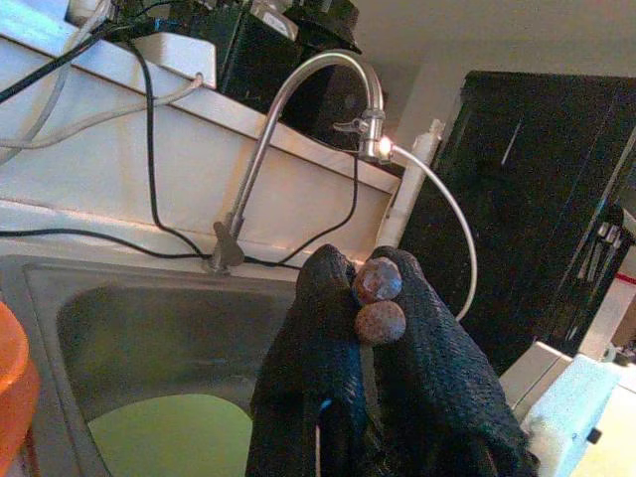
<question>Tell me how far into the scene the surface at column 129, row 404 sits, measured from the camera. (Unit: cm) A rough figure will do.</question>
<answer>The surface at column 129, row 404 sits 48 cm from the camera.</answer>
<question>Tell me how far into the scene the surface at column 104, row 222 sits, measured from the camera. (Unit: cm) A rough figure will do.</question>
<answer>The surface at column 104, row 222 sits 50 cm from the camera.</answer>
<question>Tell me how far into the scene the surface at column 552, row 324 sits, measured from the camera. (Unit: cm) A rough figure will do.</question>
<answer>The surface at column 552, row 324 sits 59 cm from the camera.</answer>
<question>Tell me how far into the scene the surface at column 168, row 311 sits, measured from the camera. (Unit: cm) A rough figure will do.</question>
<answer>The surface at column 168, row 311 sits 50 cm from the camera.</answer>
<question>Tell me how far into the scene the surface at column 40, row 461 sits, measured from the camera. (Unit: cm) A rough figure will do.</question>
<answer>The surface at column 40, row 461 sits 20 cm from the camera.</answer>
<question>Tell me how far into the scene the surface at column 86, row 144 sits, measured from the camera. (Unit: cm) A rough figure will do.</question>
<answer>The surface at column 86, row 144 sits 46 cm from the camera.</answer>
